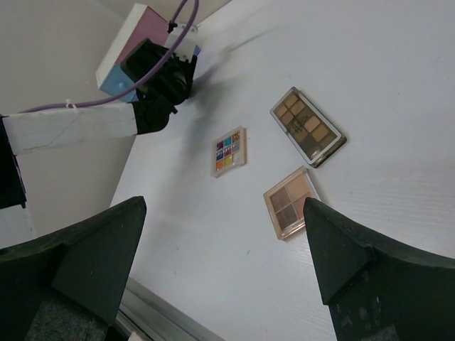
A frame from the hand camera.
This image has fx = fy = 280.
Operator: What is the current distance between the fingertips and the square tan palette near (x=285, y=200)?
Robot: 20.8 centimeters
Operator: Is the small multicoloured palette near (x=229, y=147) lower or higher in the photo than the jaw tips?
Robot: higher
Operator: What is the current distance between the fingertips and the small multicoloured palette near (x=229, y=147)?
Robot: 32.5 centimeters
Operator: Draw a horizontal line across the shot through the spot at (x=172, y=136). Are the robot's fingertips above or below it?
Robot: below
